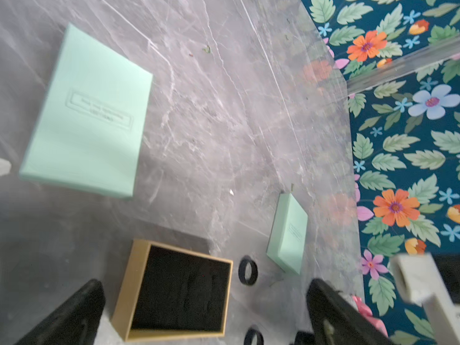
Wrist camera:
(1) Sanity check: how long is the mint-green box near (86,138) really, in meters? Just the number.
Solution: 0.077
